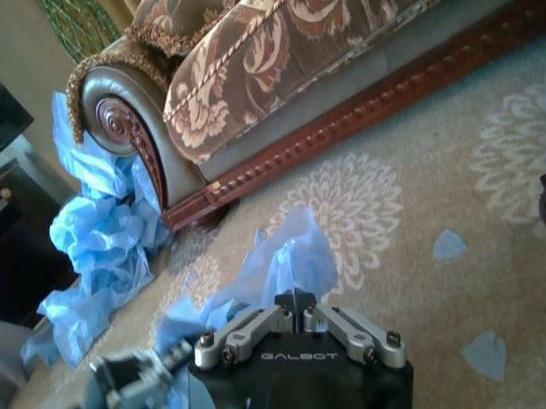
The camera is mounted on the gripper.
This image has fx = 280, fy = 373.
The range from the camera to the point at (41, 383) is 1250 mm.
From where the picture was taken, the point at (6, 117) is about 1749 mm away.
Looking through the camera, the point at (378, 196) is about 762 mm away.
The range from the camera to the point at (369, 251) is 680 mm.
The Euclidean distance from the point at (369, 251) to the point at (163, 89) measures 745 mm.
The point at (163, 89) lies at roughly 909 mm from the camera.
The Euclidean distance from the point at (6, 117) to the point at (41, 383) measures 1315 mm.
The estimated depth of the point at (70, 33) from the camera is 1625 mm.
